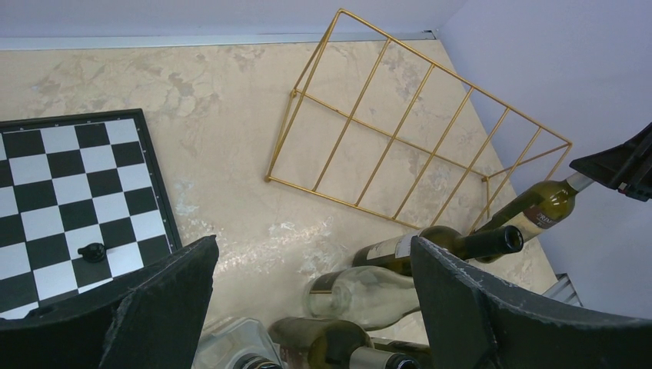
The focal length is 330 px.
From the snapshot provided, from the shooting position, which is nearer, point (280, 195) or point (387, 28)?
point (280, 195)

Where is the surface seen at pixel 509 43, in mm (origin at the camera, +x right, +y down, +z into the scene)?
(433, -350, 795)

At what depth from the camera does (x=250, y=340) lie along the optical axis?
0.997 feet

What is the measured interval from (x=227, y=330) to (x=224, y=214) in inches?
9.06

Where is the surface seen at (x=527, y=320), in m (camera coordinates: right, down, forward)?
(0.041, 0.027, 0.068)

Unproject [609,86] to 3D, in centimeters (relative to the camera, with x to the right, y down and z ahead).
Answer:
(56.1, -20.3, 65.8)

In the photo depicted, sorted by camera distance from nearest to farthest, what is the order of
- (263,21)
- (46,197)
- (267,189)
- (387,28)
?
(46,197), (267,189), (263,21), (387,28)

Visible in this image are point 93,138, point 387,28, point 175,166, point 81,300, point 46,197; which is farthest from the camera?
point 387,28

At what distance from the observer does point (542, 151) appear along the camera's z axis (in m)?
0.791

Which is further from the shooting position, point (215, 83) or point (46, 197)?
point (215, 83)

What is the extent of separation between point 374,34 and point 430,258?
791 millimetres

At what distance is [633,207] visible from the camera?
674 mm

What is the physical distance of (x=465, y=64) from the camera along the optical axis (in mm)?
900

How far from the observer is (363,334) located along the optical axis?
0.335 meters

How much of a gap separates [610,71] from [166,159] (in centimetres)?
84.2

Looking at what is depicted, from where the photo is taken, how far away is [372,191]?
649 mm

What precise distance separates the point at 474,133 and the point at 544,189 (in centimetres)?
31.4

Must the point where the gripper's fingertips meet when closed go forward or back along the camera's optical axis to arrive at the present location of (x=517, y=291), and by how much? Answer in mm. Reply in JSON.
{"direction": "back", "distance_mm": 61}

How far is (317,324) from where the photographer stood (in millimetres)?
360

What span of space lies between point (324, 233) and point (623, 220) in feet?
2.110

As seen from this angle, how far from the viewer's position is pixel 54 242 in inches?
15.44

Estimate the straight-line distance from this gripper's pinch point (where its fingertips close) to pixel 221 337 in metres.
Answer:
0.222

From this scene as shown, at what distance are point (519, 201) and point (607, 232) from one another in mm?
305

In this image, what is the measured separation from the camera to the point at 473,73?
2.916ft

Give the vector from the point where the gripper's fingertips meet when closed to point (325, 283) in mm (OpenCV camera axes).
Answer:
(0, 111, 319)

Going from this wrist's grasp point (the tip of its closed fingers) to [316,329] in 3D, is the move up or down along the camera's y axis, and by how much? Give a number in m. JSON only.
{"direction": "down", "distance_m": 0.124}

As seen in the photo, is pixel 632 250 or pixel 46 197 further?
pixel 632 250
